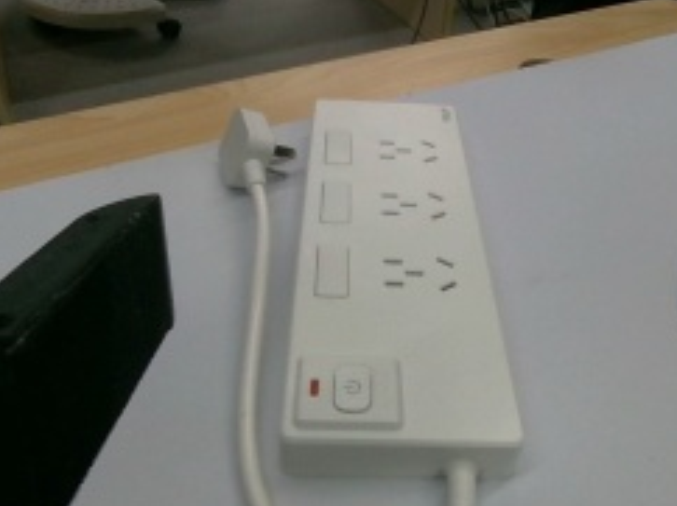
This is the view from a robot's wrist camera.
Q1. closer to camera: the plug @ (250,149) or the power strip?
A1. the power strip

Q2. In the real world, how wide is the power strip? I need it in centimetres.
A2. approximately 8.3 centimetres

